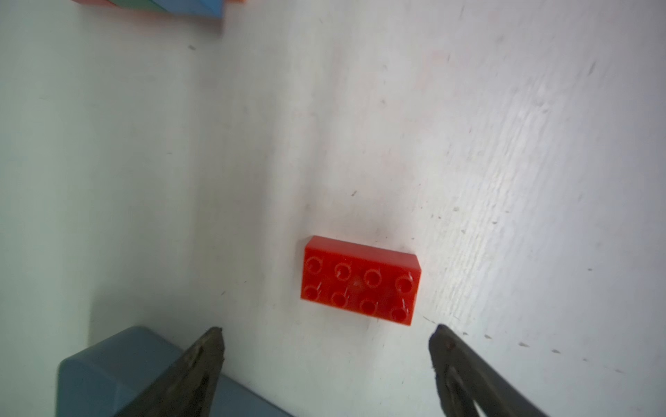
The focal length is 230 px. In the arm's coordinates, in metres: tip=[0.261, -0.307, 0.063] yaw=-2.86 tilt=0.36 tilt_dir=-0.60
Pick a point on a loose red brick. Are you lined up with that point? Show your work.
Loose red brick: pixel (360, 279)
Going straight down, the gripper lands at: (344, 289)
Gap right in the picture: about 0.009 m
Gap up in the picture: about 0.007 m
Picture right, in the arm's axes = (cos(yaw), sin(yaw)) = (cos(-2.86), sin(-2.86)) = (-0.961, -0.278)
Picture up, in the arm's axes = (-sin(yaw), cos(yaw)) = (0.278, -0.961)
Move = gap right * picture right + gap up * picture up = 0.009 * (-0.961, -0.278) + 0.007 * (0.278, -0.961) = (-0.007, -0.009) m
New position = tip + move = (0.261, -0.307) + (-0.007, -0.009) = (0.254, -0.316) m
Length of the move = sqrt((-0.007)^2 + (-0.009)^2) = 0.011 m
Lined up (within 0.02 m)? 0.011 < 0.02, so yes
